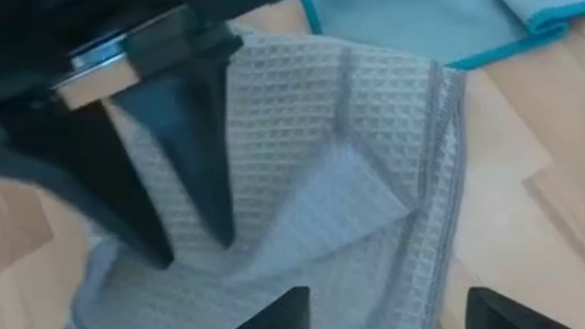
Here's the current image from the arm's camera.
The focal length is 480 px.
Cutting the print down the middle and keeping only the left piece, would you still have most of the light blue towel at <462, 8>? No.
The light blue towel at <462, 8> lands on which side, left or right, if the image is flipped top-to-bottom? Right.
